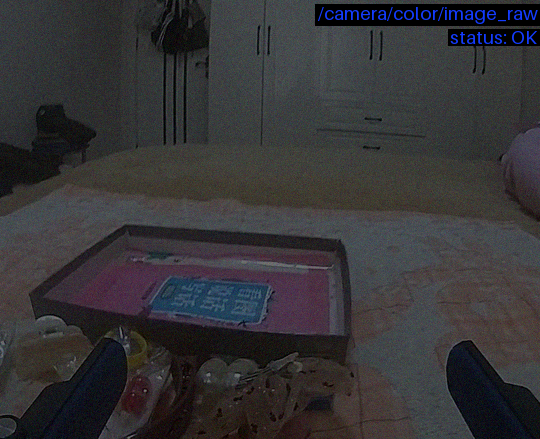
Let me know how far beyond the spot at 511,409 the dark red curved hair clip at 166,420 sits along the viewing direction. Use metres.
~0.15 m

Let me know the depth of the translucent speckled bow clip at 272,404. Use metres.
~0.19 m

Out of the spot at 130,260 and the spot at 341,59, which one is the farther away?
the spot at 341,59

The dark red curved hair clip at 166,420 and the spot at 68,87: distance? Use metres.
~2.94 m

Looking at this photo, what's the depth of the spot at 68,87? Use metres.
~2.54 m

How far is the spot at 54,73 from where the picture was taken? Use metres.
~2.34 m

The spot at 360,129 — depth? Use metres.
~2.72 m

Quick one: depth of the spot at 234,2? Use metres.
~2.56 m

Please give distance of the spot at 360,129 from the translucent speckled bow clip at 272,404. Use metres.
~2.72 m

